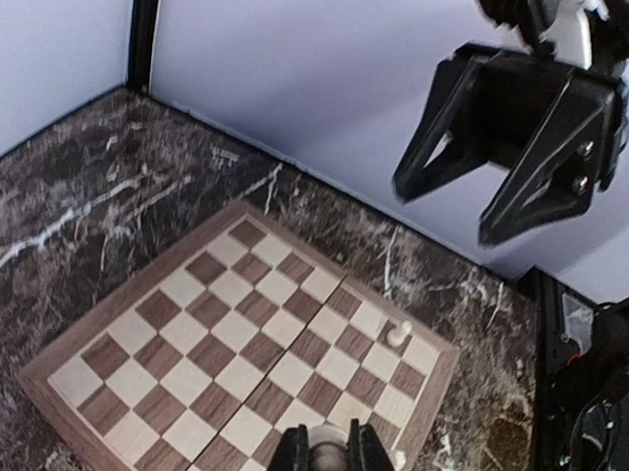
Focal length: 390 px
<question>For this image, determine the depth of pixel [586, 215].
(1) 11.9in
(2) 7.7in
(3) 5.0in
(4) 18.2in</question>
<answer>4</answer>
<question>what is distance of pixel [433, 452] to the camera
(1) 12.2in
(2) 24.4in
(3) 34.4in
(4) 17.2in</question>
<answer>1</answer>
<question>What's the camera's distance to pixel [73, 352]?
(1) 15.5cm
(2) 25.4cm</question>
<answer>2</answer>
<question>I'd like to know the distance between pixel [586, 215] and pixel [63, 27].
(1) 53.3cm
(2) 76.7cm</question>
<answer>2</answer>
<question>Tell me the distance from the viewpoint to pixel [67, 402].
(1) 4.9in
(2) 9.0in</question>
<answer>2</answer>
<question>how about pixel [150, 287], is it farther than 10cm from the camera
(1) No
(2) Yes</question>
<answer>2</answer>
